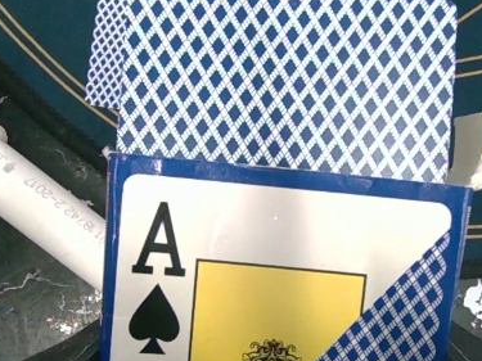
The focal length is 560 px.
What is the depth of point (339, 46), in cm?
10.3
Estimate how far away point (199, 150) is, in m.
0.101
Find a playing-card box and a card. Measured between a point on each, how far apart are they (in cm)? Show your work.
Playing-card box: at (280, 269), depth: about 10.1 cm
Card: at (288, 76), depth: about 10.2 cm
Difference in the image plane: about 3.5 cm
Depth difference = 10.2 - 10.1 = 0.1 cm
Straight-line distance = sqrt(difference in the image plane^2 + depth difference^2) = sqrt(3.5^2 + 0.1^2) = 3.5 cm
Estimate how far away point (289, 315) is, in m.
0.102
